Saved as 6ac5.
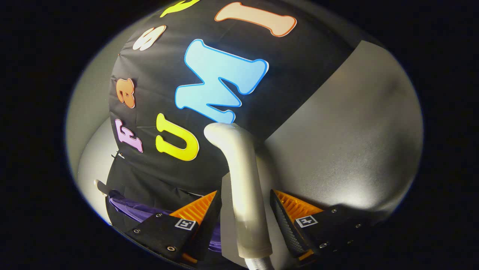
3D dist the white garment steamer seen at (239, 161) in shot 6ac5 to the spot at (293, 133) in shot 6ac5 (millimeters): 99
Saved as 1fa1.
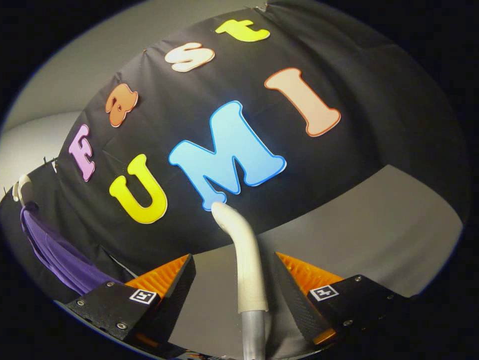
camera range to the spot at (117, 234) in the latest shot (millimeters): 660
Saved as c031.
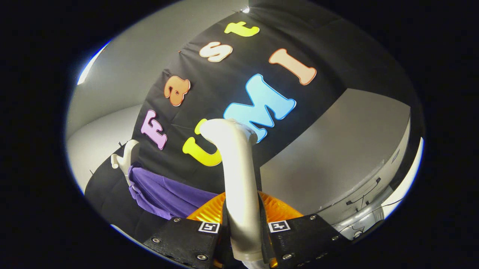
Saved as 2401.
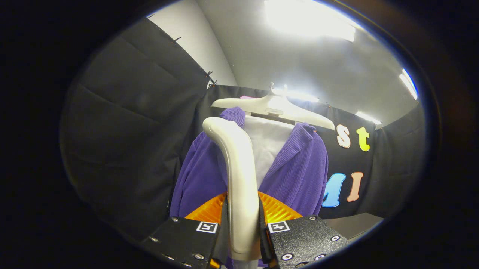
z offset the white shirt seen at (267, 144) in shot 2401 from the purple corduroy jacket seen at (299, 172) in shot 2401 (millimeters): 48
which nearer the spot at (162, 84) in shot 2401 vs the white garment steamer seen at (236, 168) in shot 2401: white garment steamer seen at (236, 168) in shot 2401
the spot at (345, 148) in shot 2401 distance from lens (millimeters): 736
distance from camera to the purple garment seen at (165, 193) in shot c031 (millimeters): 271
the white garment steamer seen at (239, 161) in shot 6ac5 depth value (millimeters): 149
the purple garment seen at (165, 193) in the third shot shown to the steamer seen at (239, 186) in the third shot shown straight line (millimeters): 311
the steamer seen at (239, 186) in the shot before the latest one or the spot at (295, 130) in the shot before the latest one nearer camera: steamer seen at (239, 186) in the shot before the latest one
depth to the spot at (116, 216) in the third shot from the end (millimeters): 640
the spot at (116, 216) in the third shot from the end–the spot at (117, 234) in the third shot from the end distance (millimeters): 130
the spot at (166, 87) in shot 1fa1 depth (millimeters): 513
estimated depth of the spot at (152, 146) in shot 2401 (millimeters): 600
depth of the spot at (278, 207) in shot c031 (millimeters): 92
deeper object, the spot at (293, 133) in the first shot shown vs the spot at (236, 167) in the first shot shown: spot at (293, 133) in the first shot shown
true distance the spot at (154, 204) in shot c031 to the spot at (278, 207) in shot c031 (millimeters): 427
